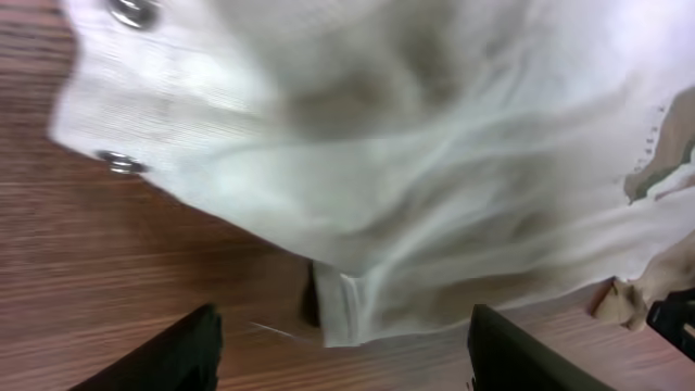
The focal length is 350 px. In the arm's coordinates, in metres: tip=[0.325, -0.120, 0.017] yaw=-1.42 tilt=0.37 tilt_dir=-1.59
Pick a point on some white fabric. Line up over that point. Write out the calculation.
White fabric: at (307, 142)
Spot straight below the gripper: (311, 247)
Error right in the image ≈ -0.002 m
Error up in the image ≈ 0.042 m
Image right, in the arm's axes = (cos(yaw), sin(yaw)) = (cos(-1.42), sin(-1.42)) = (0.150, -0.989)
Image up, in the arm's axes = (-sin(yaw), cos(yaw)) = (0.989, 0.150)
Move = error right × image right + error up × image up = -0.002 × (0.150, -0.989) + 0.042 × (0.989, 0.150) = (0.041, 0.008) m
Goal = tip + move = (0.325, -0.120) + (0.041, 0.008) = (0.366, -0.112) m
Length of the move = √(0.041² + 0.008²) = 0.042 m
Lined up before moving (within 0.02 m)? 0.042 ≥ 0.02, so no
